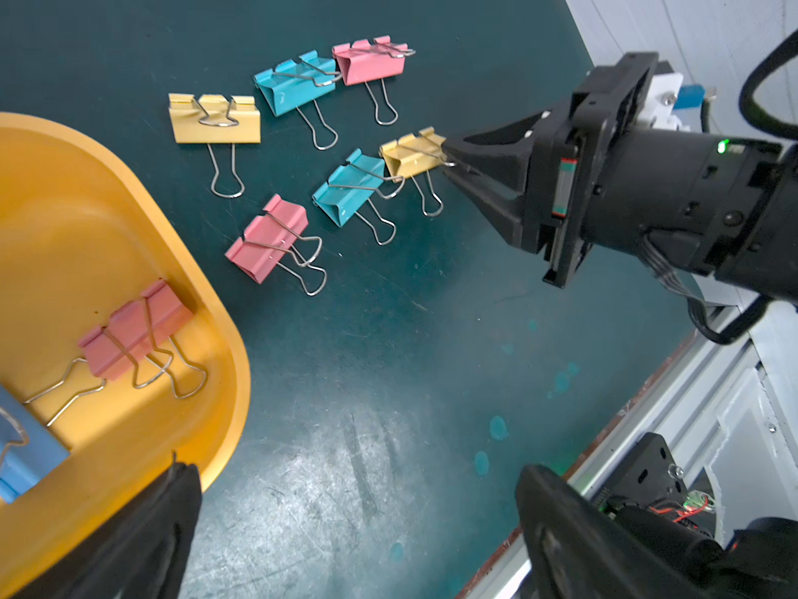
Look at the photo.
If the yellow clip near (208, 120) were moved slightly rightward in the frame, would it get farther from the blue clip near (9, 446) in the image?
yes
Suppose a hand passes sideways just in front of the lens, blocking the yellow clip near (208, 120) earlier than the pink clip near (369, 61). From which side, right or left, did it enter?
left
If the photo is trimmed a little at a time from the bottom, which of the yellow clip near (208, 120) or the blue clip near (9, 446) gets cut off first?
the blue clip
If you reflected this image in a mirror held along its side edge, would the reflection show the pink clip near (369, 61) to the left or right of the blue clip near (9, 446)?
left
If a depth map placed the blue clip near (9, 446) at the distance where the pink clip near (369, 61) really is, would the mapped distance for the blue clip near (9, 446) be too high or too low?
too high
